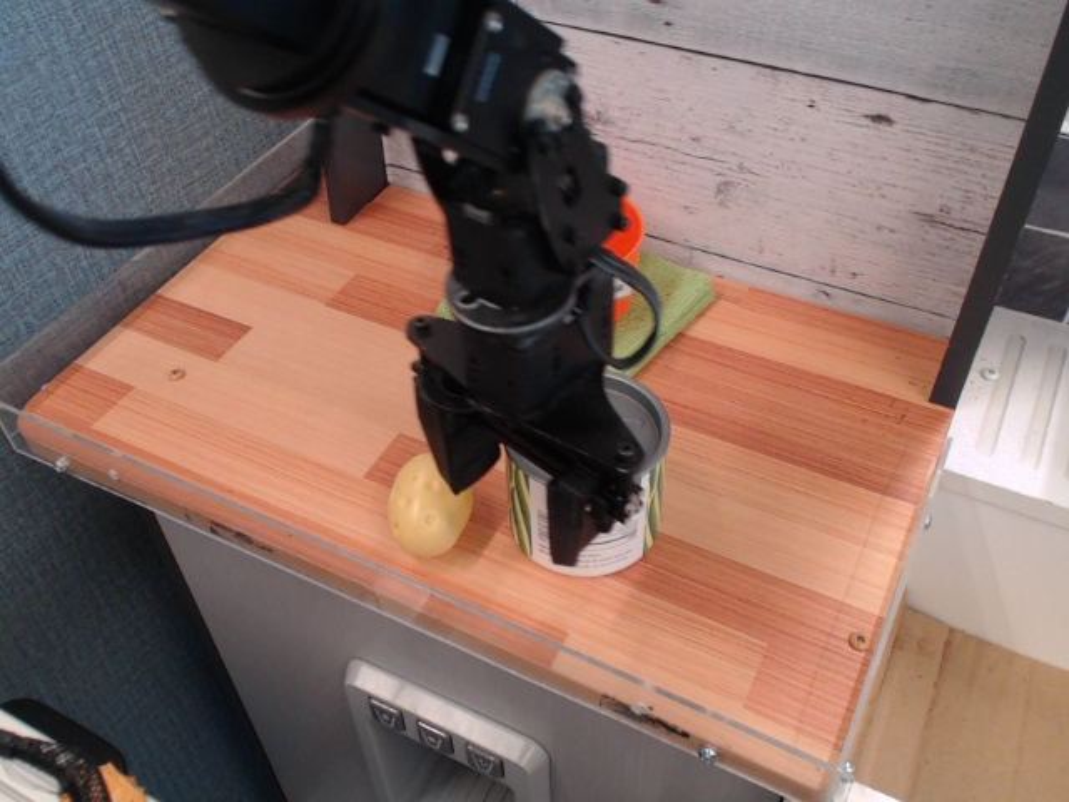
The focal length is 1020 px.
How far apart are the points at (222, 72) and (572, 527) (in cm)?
19.7
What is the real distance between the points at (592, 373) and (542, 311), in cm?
5.1
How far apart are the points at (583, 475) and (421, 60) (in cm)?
15.7
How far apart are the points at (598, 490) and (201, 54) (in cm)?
19.1
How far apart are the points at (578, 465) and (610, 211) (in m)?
0.084
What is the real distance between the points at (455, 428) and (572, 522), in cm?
6.2
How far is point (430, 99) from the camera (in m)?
0.224
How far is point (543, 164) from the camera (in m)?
0.254
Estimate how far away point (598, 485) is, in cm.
33.1
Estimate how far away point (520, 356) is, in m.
0.307
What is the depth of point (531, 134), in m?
0.246
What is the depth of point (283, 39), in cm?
17.4
